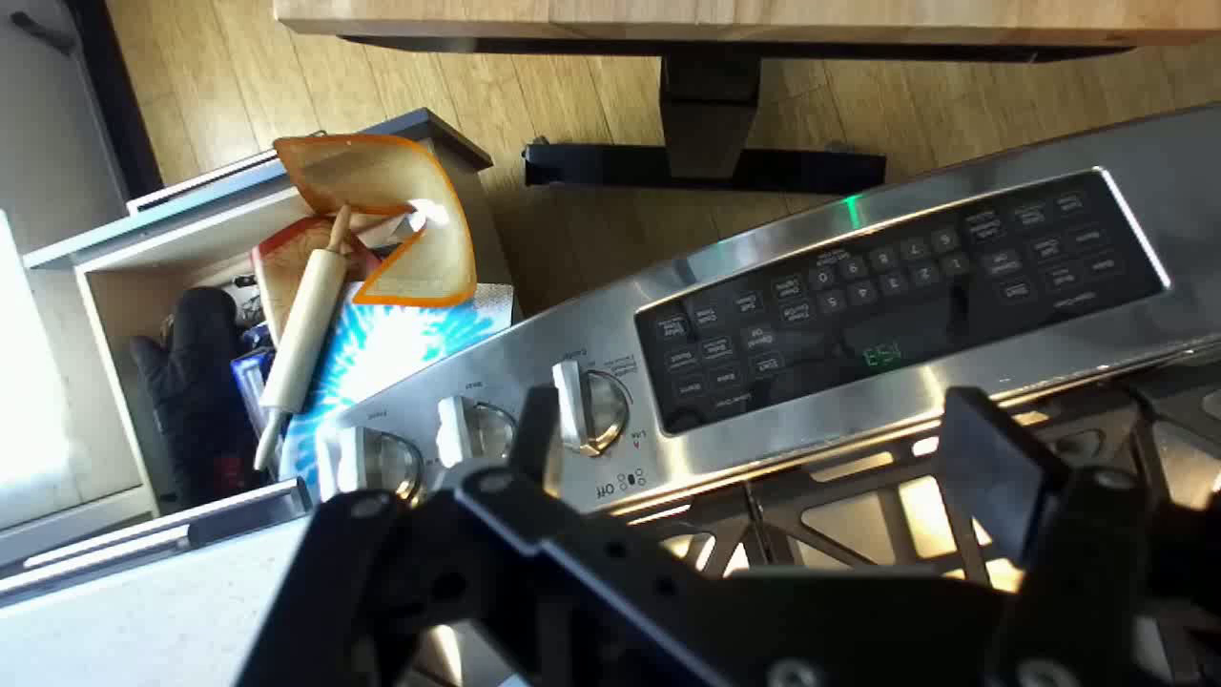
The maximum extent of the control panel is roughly 295 mm.
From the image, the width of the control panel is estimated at 87 mm.
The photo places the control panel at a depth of 426 mm.
